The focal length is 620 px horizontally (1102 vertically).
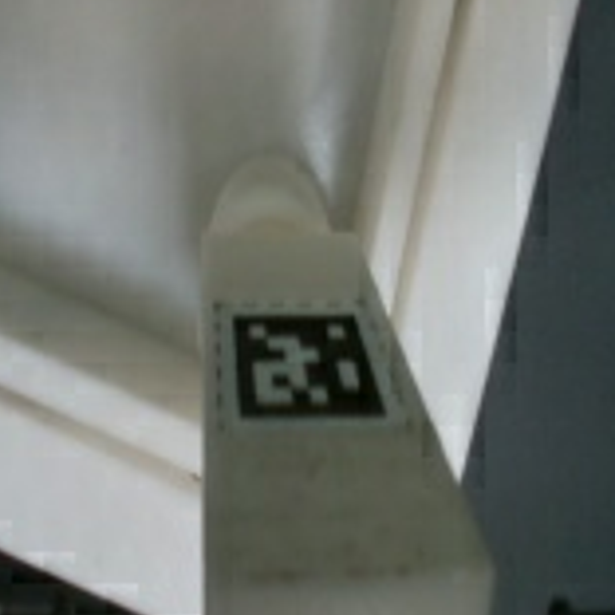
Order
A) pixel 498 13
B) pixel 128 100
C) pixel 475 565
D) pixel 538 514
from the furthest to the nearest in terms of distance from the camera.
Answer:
pixel 538 514 > pixel 128 100 > pixel 498 13 > pixel 475 565

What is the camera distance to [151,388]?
0.465ft

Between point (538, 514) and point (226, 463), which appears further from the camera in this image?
point (538, 514)

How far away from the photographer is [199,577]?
0.468 feet

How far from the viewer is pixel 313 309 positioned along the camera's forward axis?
101mm

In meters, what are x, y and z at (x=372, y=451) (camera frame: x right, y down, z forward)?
(0.008, 0.010, 0.079)

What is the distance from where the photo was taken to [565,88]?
0.527 ft

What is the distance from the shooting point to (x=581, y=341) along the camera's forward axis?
17.2 cm

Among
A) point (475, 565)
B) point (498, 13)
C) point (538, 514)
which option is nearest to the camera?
point (475, 565)

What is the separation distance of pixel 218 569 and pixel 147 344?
0.308 feet

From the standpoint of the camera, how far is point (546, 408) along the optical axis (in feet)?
0.573

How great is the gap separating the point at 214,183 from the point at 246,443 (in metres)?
0.083

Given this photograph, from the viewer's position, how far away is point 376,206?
0.458 feet

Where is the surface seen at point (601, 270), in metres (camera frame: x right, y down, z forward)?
(0.077, -0.005, 0.169)

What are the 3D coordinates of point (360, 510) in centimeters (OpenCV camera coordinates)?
(0.6, 1.3, 7.2)

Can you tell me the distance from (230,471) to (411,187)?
7.0 cm

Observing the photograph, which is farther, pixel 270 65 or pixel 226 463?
pixel 270 65

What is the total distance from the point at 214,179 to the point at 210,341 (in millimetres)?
66

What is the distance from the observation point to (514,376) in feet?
0.566

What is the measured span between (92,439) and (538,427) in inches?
4.64

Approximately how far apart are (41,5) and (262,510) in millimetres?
108

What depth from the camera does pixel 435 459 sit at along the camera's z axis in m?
0.079
